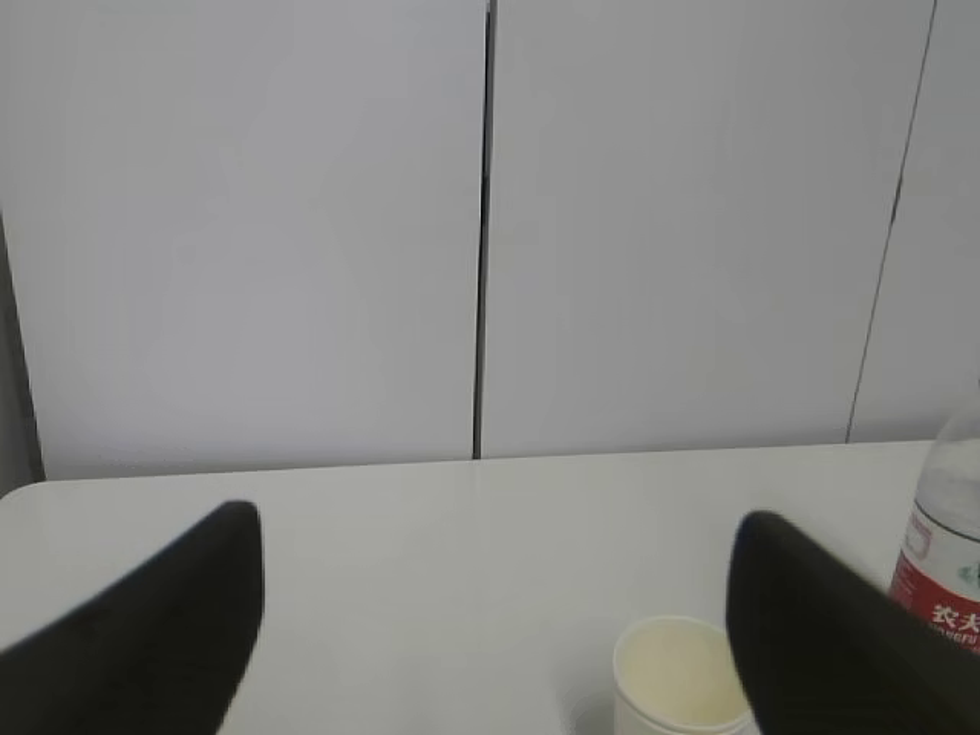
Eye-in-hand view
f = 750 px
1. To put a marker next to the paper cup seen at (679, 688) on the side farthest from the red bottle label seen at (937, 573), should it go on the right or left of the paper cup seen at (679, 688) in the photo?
Left
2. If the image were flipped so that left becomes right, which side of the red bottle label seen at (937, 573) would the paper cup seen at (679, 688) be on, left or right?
Right
